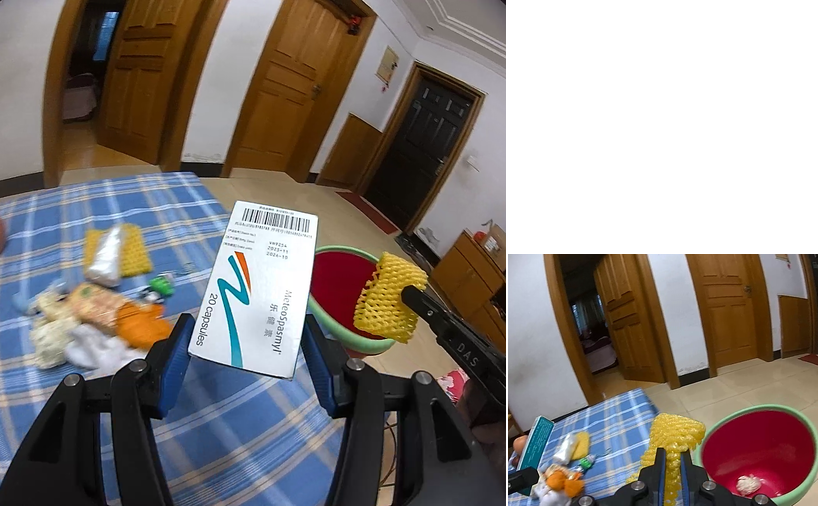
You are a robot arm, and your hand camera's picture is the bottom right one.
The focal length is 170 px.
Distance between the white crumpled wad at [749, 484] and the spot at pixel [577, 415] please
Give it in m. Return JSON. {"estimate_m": 0.58}
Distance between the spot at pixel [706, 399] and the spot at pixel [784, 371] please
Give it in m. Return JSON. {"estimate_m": 1.06}
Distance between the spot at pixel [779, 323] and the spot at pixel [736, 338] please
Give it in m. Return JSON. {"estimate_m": 0.67}
